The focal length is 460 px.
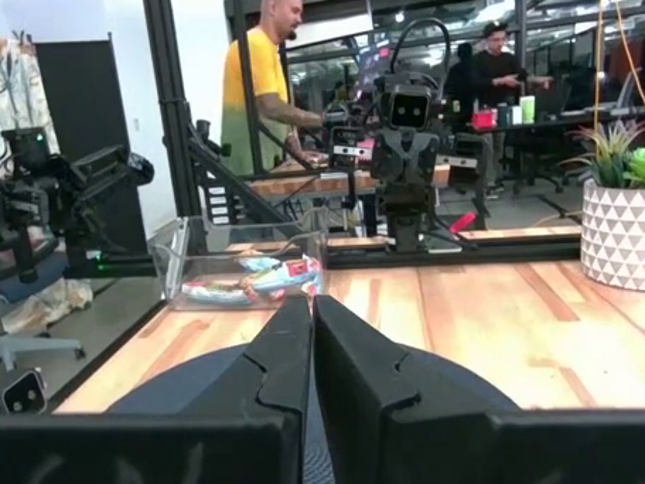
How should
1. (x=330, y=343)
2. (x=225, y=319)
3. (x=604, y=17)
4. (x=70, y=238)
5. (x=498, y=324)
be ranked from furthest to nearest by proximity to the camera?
(x=604, y=17), (x=70, y=238), (x=225, y=319), (x=498, y=324), (x=330, y=343)

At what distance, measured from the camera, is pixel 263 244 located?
742 millimetres

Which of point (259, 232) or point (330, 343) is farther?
point (259, 232)

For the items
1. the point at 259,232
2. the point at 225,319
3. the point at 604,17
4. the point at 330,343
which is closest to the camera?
the point at 330,343

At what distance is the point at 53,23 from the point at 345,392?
3704 mm

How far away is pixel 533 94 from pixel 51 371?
13.494 feet

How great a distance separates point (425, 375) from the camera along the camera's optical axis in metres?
0.07

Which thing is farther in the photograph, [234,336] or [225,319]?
[225,319]

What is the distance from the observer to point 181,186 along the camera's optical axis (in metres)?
0.76

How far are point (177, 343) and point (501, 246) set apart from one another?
52.5 centimetres

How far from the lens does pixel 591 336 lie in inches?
20.00

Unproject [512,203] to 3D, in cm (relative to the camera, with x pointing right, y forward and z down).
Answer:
(173.4, 443.1, -35.9)

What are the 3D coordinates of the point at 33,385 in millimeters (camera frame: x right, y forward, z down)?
(-274, 409, 137)

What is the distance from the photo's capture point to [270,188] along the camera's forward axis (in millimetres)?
1786

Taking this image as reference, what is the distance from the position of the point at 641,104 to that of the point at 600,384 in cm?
461.3

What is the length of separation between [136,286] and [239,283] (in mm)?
2909

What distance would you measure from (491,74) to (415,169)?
3.92m

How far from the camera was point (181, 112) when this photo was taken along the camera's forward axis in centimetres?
73.1

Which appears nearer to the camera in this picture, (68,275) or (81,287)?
(68,275)

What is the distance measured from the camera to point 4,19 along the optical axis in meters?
2.72

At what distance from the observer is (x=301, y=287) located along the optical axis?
0.65 metres

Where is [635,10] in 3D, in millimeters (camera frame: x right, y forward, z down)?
(2826, 4454, -2100)

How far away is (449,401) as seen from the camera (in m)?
0.06
